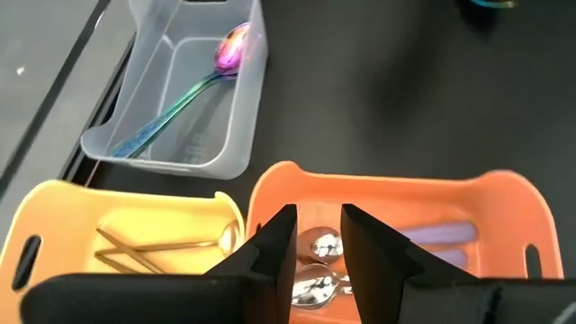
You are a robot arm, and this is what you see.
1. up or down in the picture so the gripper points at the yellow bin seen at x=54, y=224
down
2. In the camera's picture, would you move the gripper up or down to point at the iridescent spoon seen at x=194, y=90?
up
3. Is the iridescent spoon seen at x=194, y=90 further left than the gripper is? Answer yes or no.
yes
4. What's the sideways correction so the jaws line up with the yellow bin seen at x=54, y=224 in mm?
left: 231 millimeters
